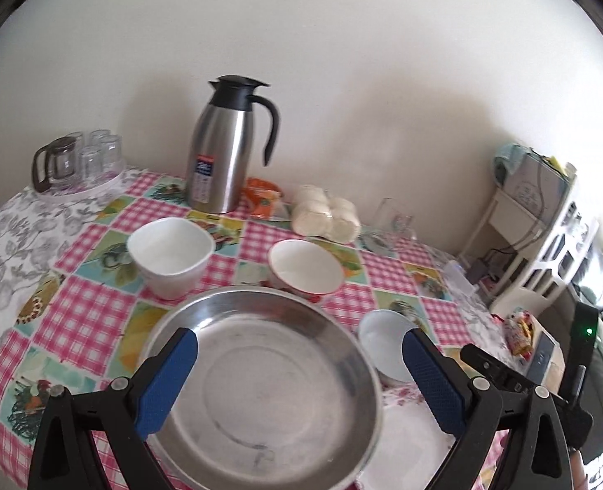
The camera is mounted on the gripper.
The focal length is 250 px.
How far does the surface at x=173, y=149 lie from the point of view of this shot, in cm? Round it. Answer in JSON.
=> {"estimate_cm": 57}
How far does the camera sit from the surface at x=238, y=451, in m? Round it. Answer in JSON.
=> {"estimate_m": 0.16}
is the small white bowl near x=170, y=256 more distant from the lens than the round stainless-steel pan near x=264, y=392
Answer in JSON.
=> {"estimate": true}
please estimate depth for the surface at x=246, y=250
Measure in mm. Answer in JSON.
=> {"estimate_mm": 429}
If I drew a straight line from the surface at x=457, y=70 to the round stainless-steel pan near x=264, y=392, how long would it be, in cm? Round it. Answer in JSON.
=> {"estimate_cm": 81}
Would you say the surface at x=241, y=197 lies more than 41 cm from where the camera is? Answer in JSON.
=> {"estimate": true}
